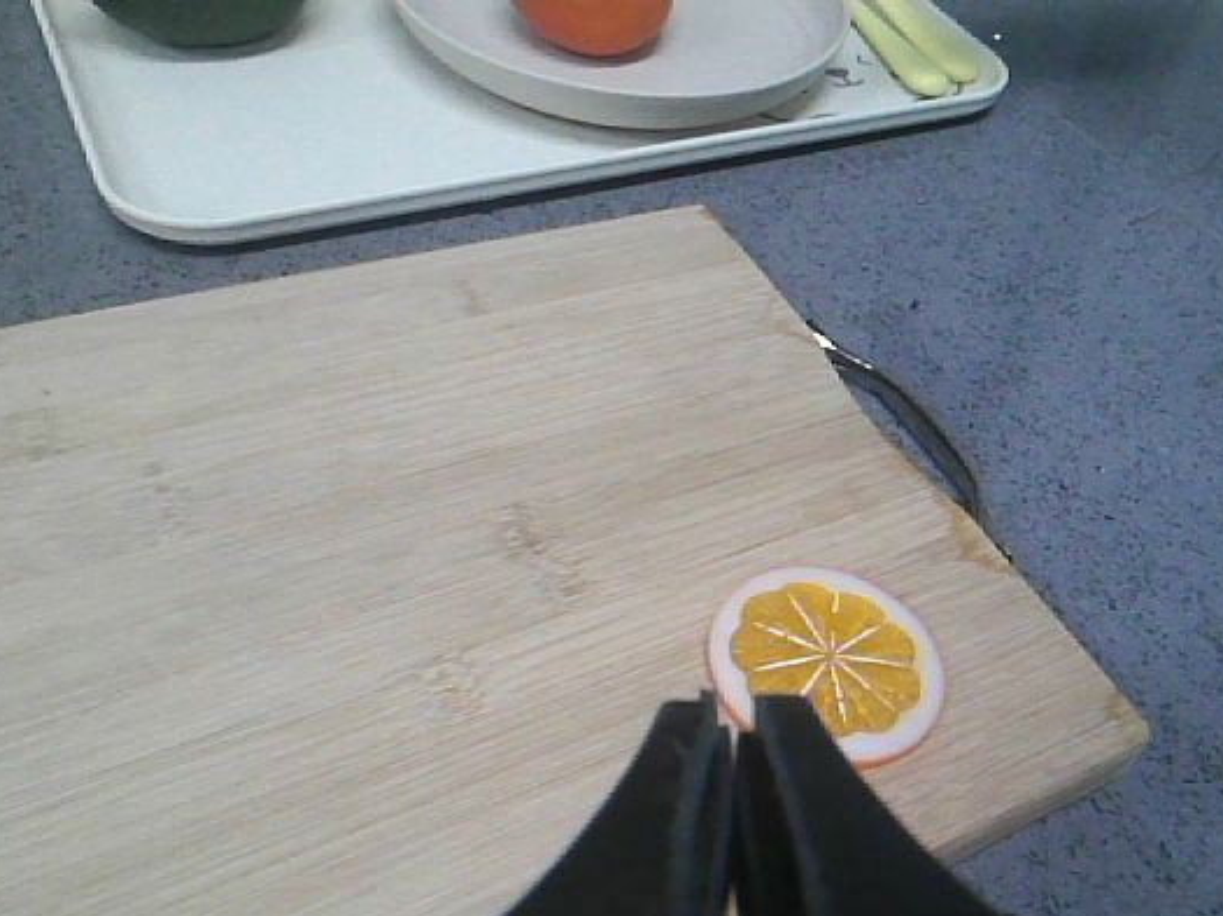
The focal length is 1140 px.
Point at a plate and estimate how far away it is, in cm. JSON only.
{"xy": [727, 59], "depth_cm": 51.0}
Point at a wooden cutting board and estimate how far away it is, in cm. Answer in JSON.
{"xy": [366, 548], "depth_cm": 28.8}
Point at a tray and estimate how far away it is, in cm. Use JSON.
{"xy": [341, 127], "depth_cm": 43.0}
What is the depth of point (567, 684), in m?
0.27
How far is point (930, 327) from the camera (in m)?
0.40
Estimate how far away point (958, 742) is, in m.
0.28
